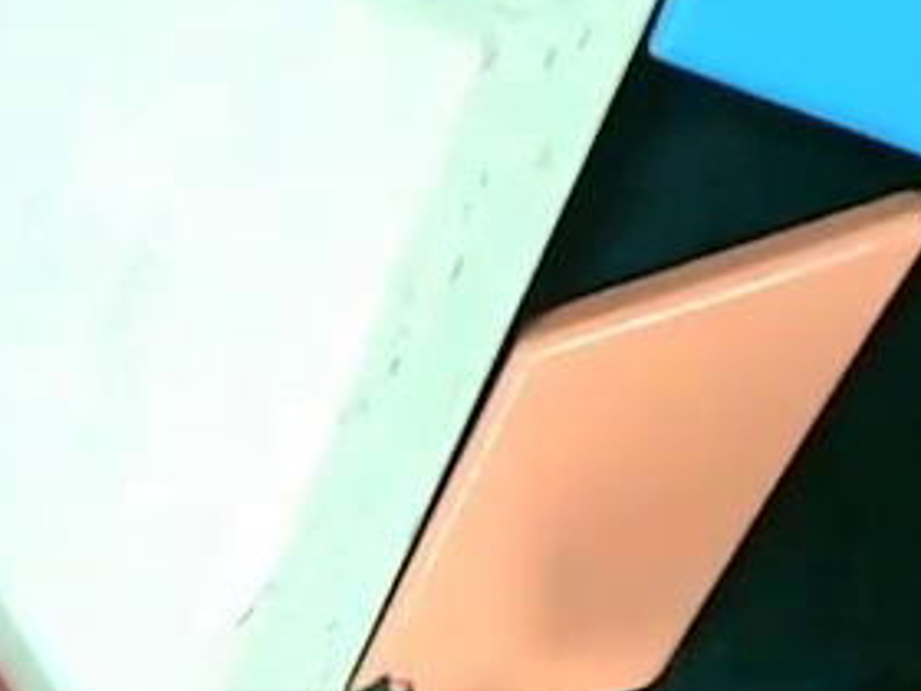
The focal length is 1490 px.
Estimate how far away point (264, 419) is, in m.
0.134
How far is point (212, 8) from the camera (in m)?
0.118
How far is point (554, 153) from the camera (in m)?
0.119
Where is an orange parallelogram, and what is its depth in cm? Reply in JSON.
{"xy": [639, 472], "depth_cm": 13.2}
